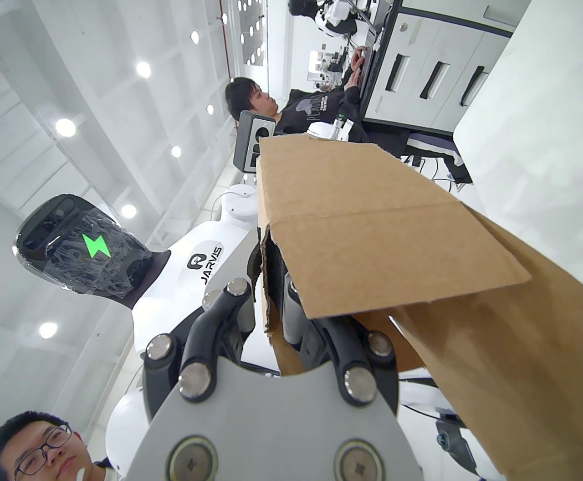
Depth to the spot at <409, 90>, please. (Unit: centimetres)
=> 74.5 centimetres
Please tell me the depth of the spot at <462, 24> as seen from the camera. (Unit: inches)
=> 21.4 inches
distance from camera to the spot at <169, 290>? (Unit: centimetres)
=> 36.9 centimetres
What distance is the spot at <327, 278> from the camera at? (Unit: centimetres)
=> 7.7 centimetres
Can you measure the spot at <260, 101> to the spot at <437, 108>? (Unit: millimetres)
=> 816 millimetres
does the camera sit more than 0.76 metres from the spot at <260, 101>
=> Yes
